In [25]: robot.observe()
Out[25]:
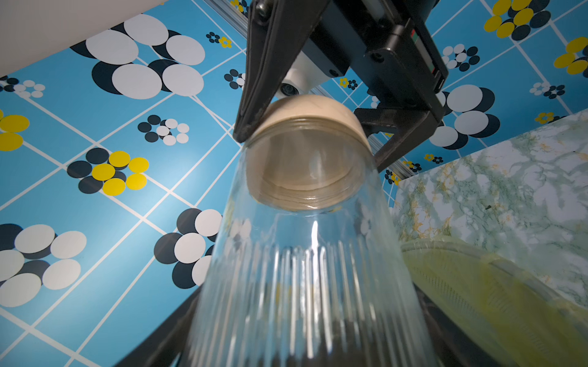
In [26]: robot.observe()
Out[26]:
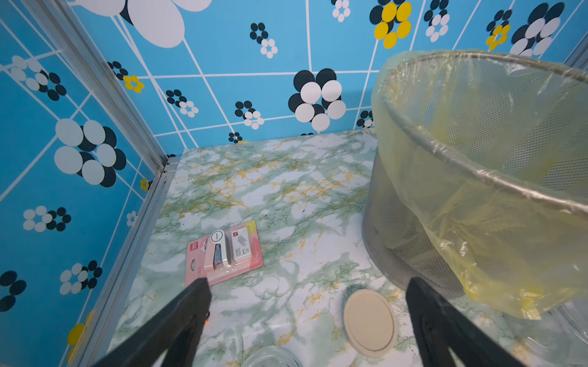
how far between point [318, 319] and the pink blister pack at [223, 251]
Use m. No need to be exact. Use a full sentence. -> The Euclidean distance from point [318, 319] to the pink blister pack at [223, 251] measures 0.19 m.
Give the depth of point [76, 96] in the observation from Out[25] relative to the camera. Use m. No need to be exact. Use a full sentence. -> Seen from the camera, point [76, 96] in the observation from Out[25] lies at a depth of 0.40 m.
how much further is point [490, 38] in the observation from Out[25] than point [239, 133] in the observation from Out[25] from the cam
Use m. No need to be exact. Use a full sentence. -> The difference in camera distance, point [490, 38] in the observation from Out[25] minus point [239, 133] in the observation from Out[25], is 0.36 m.
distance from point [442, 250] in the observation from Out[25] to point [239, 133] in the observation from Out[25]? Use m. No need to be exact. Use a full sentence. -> The vector from point [442, 250] in the observation from Out[25] to point [239, 133] in the observation from Out[25] has a length of 0.23 m.
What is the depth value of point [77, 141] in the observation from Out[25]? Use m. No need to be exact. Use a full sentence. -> Point [77, 141] in the observation from Out[25] lies at roughly 0.38 m from the camera.
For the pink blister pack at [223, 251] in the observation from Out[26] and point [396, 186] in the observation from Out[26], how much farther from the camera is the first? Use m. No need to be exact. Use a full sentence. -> The camera's distance to the pink blister pack at [223, 251] in the observation from Out[26] is greater than its distance to point [396, 186] in the observation from Out[26] by 0.14 m.
